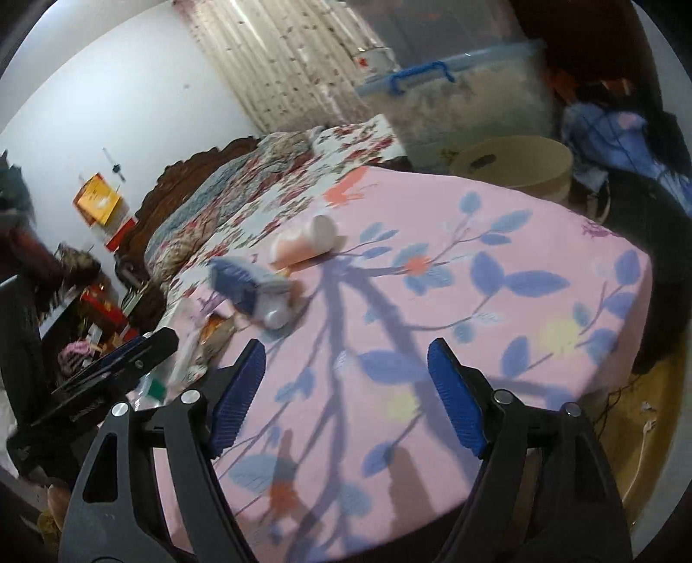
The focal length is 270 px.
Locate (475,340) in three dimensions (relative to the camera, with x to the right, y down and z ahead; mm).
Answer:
(92, 43, 169)

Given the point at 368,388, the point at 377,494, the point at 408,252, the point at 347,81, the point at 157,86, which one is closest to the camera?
the point at 377,494

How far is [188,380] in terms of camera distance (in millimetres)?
289

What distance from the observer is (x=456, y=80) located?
39.8 cm

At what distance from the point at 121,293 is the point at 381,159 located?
2440mm

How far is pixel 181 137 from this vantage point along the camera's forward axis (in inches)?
73.82

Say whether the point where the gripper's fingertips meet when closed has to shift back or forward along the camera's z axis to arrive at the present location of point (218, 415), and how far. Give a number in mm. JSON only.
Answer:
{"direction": "back", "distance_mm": 60}

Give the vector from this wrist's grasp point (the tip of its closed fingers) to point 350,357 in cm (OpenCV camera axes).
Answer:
(0.3, 2.8, 8.4)

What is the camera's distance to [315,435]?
0.565 feet

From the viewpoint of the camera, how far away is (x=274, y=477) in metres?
0.16

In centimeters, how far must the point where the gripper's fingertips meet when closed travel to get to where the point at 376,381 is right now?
7.1

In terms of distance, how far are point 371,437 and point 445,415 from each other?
0.166 feet

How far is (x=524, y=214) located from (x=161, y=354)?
0.34 m

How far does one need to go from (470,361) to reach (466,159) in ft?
1.34

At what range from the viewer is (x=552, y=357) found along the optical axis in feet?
0.42

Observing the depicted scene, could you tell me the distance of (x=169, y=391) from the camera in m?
0.29

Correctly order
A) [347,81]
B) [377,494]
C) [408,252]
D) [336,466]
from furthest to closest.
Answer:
[347,81] → [408,252] → [336,466] → [377,494]

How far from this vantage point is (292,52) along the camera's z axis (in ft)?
4.10

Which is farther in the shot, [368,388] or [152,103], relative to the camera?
[152,103]

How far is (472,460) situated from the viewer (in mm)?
112

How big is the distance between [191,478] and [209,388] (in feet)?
0.13

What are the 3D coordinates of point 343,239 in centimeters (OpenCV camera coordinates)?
(-0.3, -5.4, 37.1)

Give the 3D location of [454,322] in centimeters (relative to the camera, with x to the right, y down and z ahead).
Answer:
(8.2, 3.3, 18.9)

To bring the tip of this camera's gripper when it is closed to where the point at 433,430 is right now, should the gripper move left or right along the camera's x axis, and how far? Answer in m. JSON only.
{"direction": "right", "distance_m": 0.053}

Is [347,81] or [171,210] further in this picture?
[171,210]

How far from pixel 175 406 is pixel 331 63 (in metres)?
1.73

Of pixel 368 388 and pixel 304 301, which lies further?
pixel 304 301
